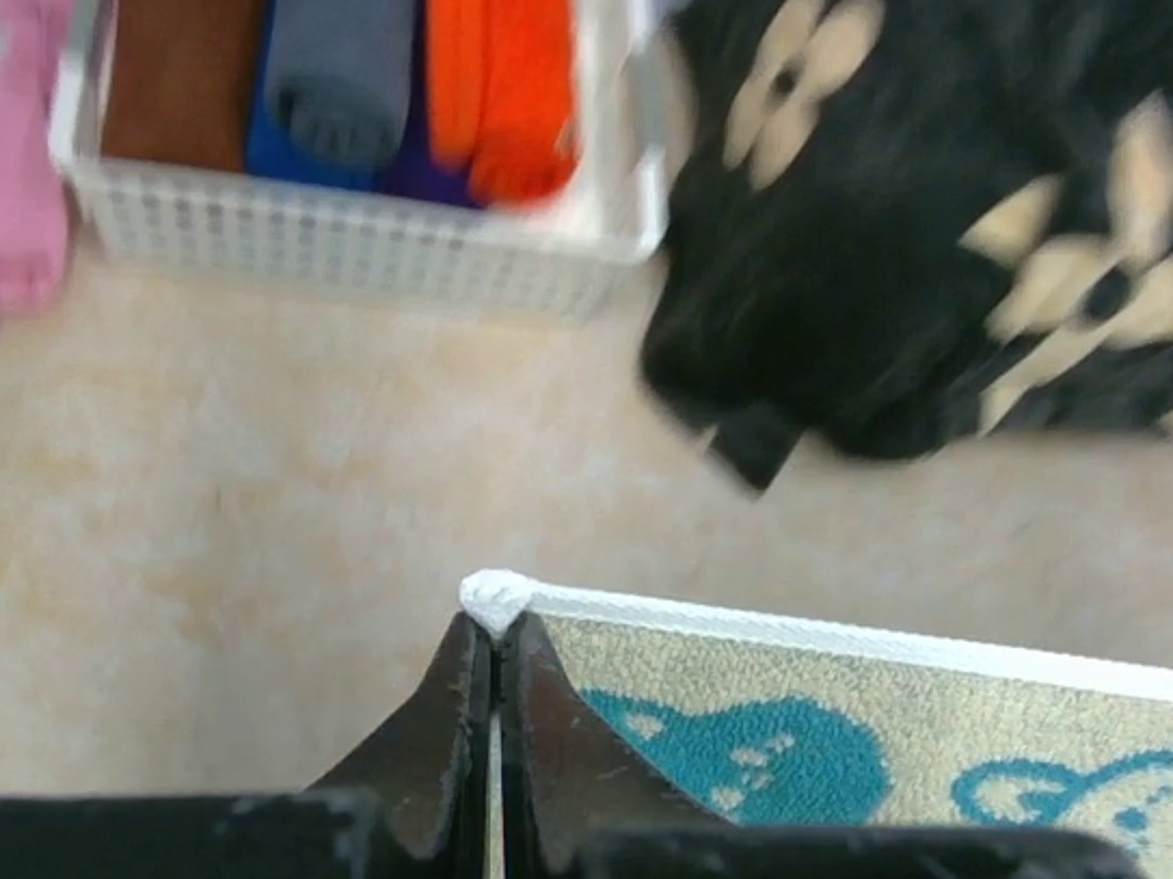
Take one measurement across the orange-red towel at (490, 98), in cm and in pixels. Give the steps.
Real span ≈ 7.2 cm
Opposite edges: (427, 101), (572, 95)
Apparent span = √((572 - 427)² + (101 - 95)²) = 145 px
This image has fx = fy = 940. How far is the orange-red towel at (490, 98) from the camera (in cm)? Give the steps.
Depth = focal length × real span / apparent span = 940 × 7.2 / 145 = 46.7 cm
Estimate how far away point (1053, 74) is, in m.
0.43
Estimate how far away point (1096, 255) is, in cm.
43.5
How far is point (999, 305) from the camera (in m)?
0.45
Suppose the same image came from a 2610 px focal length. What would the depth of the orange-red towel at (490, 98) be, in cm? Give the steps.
Depth = focal length × real span / apparent span = 2610 × 7.2 / 145 = 129.6 cm
